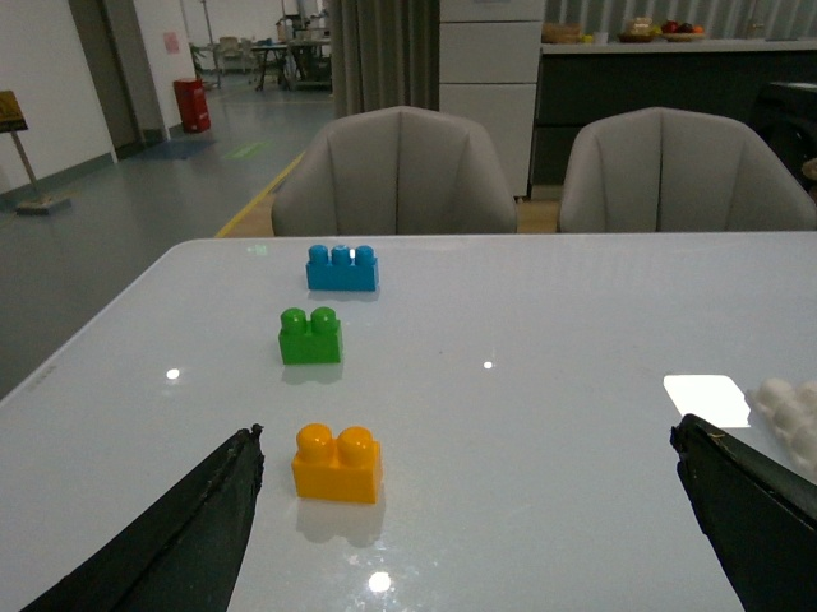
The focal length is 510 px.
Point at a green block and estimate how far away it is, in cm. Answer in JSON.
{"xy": [310, 337], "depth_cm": 53.7}
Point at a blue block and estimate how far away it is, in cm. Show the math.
Position in the image: (342, 268)
Endpoints: (307, 269), (377, 269)
Size in the image = 377 - 307 = 70 px
True size ≈ 9.7 cm
Distance from the camera = focal length * true size / size in the image = 510 * 9.7 / 70 = 70.7 cm
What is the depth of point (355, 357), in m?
0.57
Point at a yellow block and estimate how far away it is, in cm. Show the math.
Position in the image: (337, 462)
Endpoints: (294, 460), (380, 466)
Size in the image = sqrt((380 - 294)^2 + (466 - 460)^2) = 86 px
True size ≈ 6.5 cm
Distance from the camera = focal length * true size / size in the image = 510 * 6.5 / 86 = 38.5 cm
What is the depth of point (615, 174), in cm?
102.0
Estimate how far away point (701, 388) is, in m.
0.51
